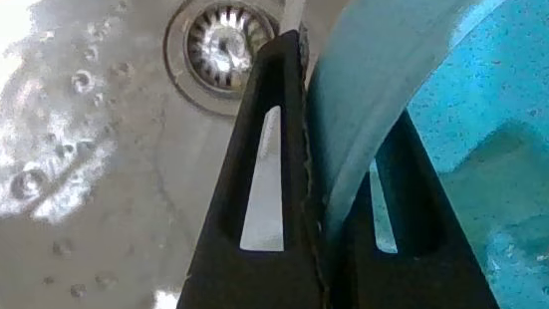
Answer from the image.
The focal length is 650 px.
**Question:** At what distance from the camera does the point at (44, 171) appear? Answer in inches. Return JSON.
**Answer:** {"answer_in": 19.0}

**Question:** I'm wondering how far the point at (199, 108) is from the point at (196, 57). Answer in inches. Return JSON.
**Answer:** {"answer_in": 1.7}

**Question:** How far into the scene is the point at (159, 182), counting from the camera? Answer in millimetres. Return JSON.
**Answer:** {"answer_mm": 493}

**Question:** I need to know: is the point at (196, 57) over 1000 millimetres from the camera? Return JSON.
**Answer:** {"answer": false}

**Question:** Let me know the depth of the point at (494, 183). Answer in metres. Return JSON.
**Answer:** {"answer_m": 0.163}

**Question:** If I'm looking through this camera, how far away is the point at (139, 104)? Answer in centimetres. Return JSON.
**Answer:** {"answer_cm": 50.4}

